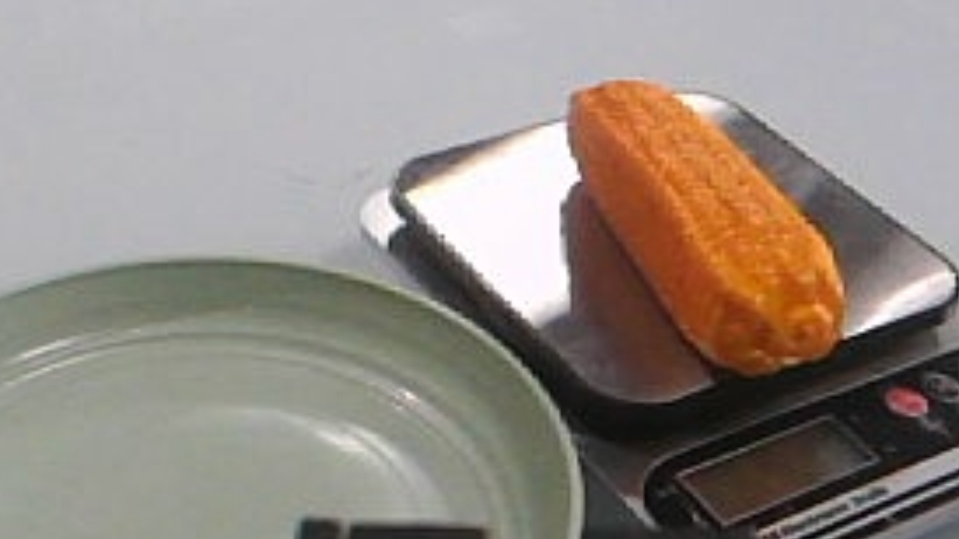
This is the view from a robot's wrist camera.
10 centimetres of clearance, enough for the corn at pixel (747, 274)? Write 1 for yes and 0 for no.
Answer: 1
